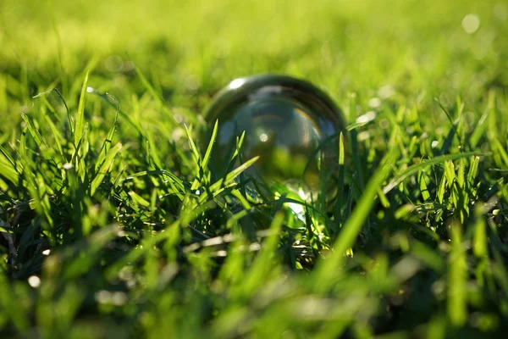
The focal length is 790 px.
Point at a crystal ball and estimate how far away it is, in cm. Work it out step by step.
Pixel: (277, 129)
Edge pixels: (207, 108), (336, 147)
Size in the image = √((336 - 207)² + (147 - 108)²) = 135 px
Actual size ≈ 7.5 cm
Distance from the camera = focal length · actual size / size in the image = 790 · 7.5 / 135 = 43.9 cm
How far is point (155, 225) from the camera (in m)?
0.396
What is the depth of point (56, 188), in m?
0.401
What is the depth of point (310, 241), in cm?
38.9
